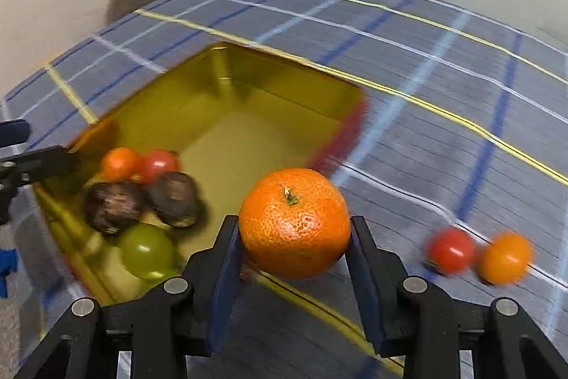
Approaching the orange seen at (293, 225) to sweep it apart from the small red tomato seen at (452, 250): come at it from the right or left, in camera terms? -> right
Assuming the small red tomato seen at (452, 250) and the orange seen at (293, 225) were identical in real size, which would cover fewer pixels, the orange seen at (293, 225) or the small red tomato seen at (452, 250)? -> the small red tomato
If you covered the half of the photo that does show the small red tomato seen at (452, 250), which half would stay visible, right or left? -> left
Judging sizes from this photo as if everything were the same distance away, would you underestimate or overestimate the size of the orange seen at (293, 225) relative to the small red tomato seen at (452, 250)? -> overestimate
